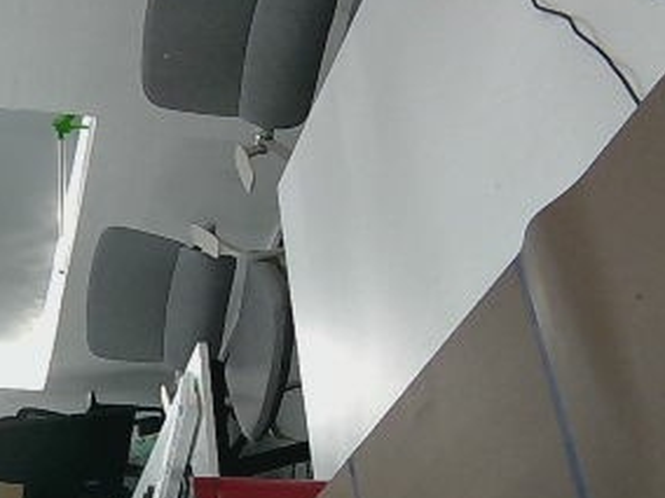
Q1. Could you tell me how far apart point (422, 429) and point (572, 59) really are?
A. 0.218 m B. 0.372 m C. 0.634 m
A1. B.

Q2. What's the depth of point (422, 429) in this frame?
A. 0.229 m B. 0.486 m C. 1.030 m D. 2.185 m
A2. C.

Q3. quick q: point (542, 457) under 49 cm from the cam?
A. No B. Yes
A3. A.

